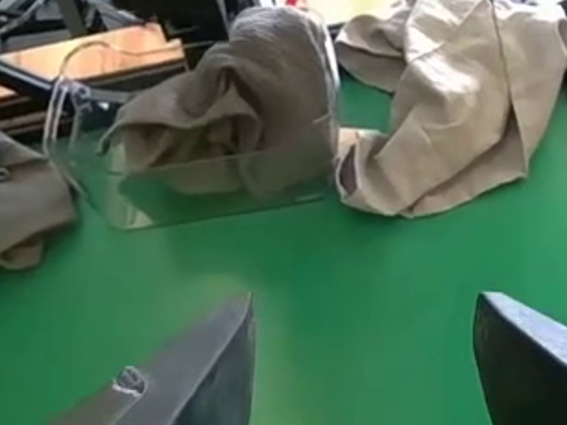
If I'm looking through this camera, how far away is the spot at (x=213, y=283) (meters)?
0.543 m
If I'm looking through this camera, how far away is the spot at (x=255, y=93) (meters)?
0.532 m
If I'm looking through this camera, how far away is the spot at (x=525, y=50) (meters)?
0.583 m
